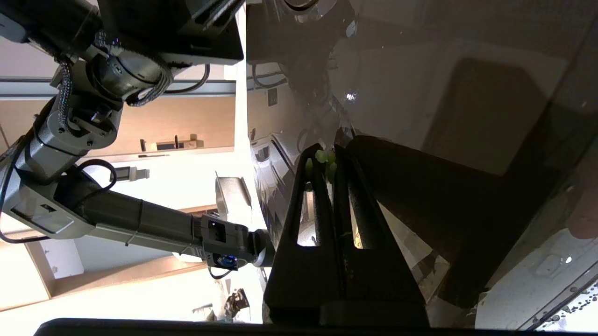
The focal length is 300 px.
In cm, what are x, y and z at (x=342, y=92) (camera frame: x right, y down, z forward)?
(2.3, -4.1, 16.3)

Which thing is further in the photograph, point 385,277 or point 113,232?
point 113,232

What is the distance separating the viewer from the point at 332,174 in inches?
5.14

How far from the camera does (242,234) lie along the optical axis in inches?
24.77

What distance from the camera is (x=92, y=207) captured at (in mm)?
460

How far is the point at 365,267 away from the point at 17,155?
471 mm

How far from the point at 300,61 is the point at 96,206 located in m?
0.434

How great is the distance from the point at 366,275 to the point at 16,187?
47.9cm

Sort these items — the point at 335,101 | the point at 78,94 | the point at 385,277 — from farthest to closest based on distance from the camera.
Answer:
1. the point at 78,94
2. the point at 335,101
3. the point at 385,277

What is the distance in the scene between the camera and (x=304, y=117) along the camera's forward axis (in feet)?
0.658

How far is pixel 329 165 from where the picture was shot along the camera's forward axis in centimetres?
13.5

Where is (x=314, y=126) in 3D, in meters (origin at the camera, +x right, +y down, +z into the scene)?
(0.009, -0.027, 0.190)

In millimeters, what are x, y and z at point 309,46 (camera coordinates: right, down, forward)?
(6, -75, 184)

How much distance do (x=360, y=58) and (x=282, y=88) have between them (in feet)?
0.295

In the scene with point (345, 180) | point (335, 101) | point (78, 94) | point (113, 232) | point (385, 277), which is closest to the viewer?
point (385, 277)

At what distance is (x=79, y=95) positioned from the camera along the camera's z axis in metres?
0.319

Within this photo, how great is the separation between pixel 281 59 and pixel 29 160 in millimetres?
362

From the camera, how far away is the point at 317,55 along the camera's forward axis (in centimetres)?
17.8

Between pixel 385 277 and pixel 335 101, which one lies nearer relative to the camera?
pixel 385 277

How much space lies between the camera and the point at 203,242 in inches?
22.63

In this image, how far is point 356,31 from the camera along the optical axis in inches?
5.75

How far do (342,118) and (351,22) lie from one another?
48 millimetres
